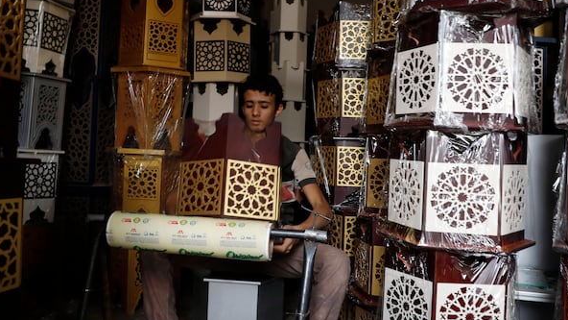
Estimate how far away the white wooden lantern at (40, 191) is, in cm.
261.3
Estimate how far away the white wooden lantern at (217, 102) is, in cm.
331.1
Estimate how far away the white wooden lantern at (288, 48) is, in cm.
380.1
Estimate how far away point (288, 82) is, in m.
3.705
